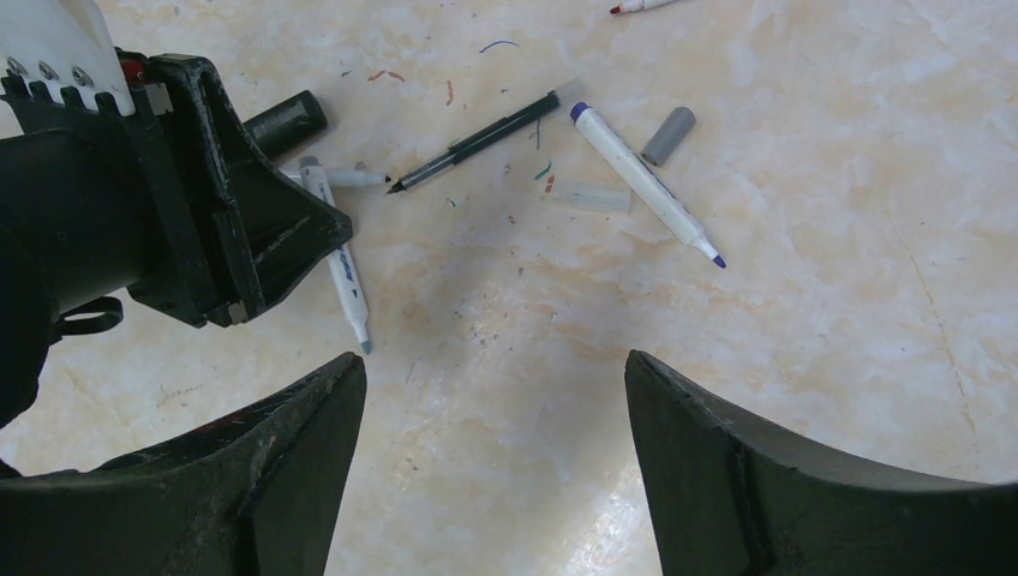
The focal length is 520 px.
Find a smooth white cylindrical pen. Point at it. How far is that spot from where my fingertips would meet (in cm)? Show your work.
Where the fingertips would meet: at (495, 363), depth ≈ 14.9 cm
Smooth white cylindrical pen: at (666, 207), depth ≈ 26.0 cm
Forward = object depth - fingertip depth = 26.0 - 14.9 = 11.1 cm
Right of the fingertips ≈ 8.3 cm
Down from the fingertips ≈ -6.3 cm
Distance = √(forward² + right² + down²) = √(11.1² + 8.3² + (-6.3)²) = 15.2 cm
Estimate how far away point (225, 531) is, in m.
0.07
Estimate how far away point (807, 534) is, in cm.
6.1
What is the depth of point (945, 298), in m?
0.24
